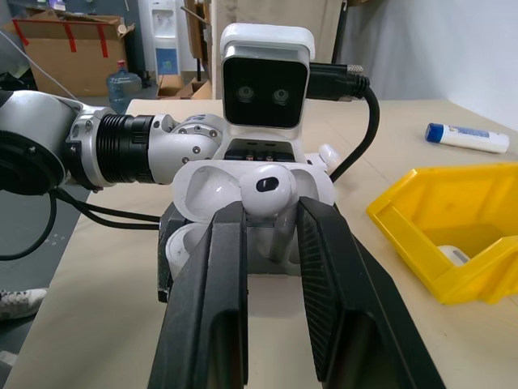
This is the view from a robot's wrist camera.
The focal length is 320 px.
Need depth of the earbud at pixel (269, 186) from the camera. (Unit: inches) Estimated at 3.7 in.
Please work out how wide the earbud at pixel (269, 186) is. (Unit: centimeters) 1.6 cm
